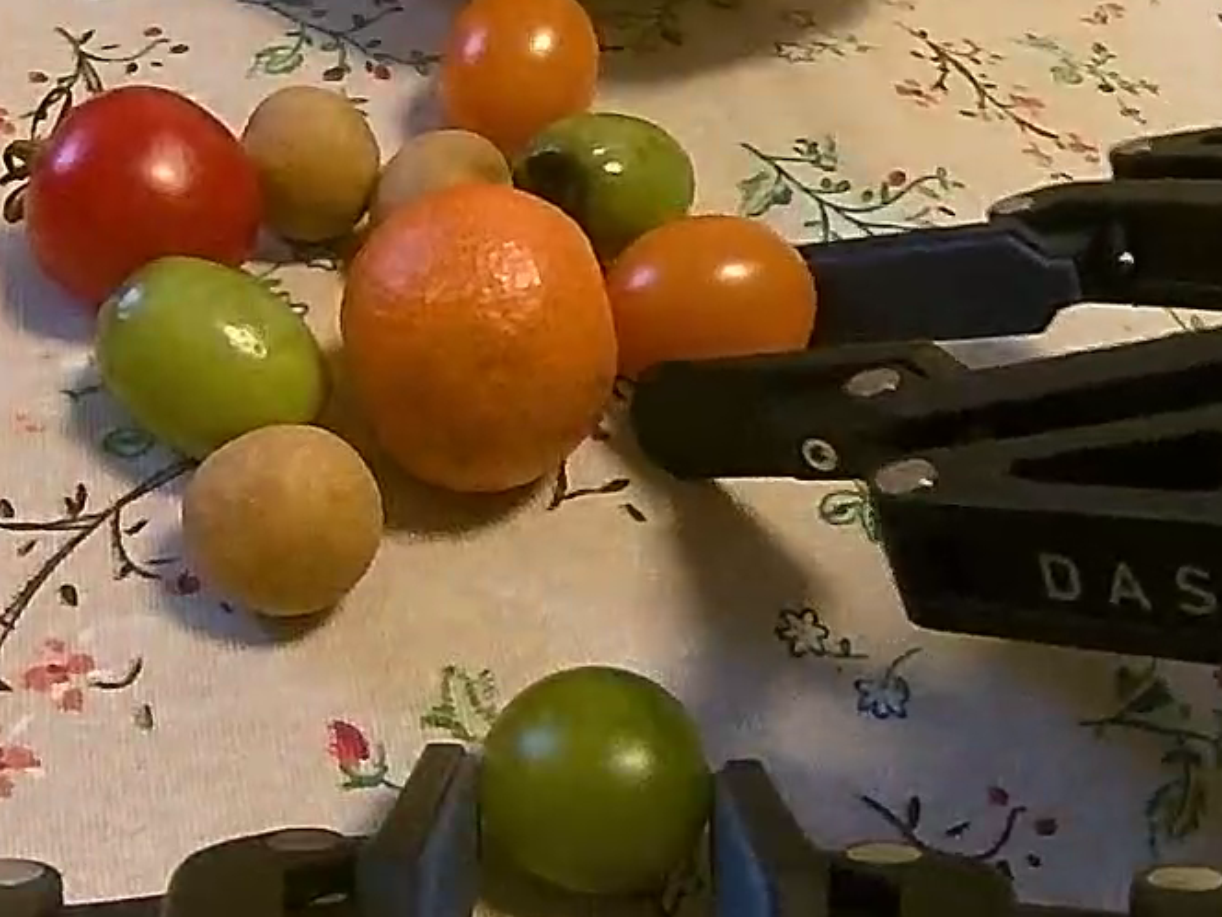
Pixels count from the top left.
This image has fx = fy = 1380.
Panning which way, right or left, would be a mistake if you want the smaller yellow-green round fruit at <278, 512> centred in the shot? right
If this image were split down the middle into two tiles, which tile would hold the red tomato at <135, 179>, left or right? left
